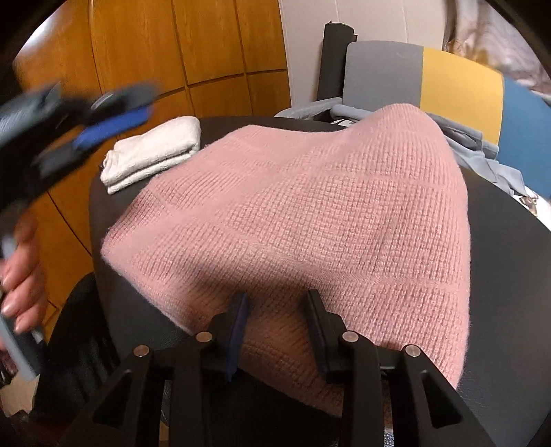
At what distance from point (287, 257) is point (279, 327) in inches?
1.64

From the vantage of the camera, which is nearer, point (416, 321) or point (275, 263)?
point (416, 321)

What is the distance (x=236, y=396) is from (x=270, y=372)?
39 millimetres

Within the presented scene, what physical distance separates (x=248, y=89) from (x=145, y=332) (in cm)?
129.2

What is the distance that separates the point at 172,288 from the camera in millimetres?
120

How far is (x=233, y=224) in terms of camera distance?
0.459ft

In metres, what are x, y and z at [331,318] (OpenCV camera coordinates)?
(0.025, 0.035, 0.087)

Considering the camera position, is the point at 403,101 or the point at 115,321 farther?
the point at 403,101

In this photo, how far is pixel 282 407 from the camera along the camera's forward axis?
0.10 meters

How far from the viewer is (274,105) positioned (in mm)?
1202

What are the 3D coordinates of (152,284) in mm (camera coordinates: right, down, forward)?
(-82, 29, 122)

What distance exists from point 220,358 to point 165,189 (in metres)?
0.15

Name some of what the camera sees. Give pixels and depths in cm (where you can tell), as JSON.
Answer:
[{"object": "folded white towel", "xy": [155, 151], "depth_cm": 34.9}, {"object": "pink sweater", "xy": [293, 213], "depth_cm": 13.9}, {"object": "black table", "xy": [510, 261]}]

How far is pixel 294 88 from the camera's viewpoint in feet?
3.94

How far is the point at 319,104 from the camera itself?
73.6cm

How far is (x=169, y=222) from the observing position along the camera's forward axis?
0.473ft

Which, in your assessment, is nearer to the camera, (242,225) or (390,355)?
(390,355)

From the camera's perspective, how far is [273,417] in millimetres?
91
